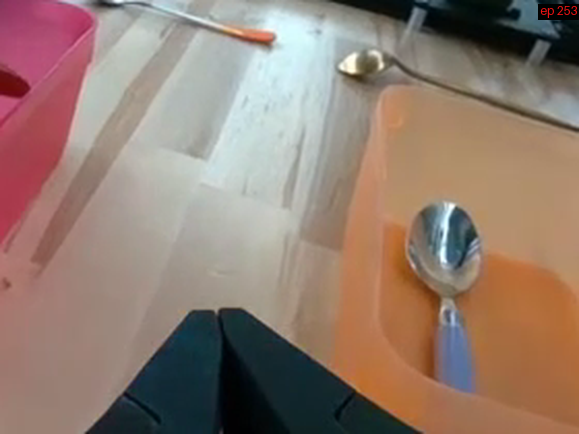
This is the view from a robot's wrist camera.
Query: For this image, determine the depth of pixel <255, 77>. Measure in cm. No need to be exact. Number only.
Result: 45
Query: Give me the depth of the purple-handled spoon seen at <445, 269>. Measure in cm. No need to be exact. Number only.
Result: 31
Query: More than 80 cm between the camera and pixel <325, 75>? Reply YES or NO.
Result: NO
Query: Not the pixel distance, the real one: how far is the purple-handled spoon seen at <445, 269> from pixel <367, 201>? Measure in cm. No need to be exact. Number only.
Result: 7
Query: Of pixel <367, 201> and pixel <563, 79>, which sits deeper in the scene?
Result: pixel <563, 79>
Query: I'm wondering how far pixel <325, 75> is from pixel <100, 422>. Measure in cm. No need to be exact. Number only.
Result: 44
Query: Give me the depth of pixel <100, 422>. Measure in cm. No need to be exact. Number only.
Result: 6
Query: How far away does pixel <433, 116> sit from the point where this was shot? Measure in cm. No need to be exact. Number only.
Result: 32
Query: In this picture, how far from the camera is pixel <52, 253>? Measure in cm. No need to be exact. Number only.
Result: 26
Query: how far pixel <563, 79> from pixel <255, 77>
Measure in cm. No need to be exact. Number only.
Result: 29
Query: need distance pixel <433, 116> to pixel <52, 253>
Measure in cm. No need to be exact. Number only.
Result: 18
